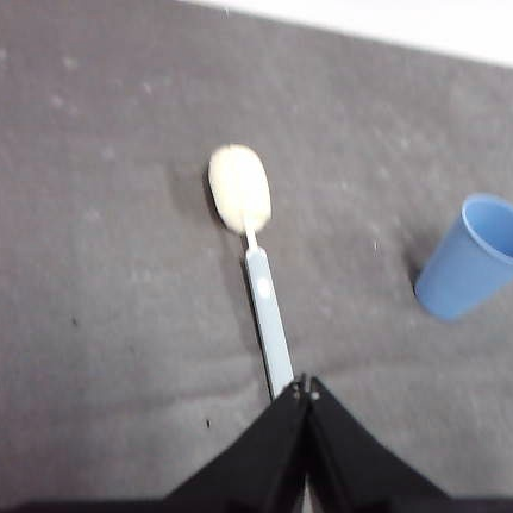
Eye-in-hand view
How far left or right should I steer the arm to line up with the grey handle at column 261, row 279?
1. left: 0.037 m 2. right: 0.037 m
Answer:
1
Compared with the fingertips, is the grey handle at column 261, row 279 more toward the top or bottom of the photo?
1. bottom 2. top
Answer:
2
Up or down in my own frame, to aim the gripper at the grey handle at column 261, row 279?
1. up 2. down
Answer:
2
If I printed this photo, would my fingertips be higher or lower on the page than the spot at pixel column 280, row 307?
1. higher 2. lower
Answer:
2
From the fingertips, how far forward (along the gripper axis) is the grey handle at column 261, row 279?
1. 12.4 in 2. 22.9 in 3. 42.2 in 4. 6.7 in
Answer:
1
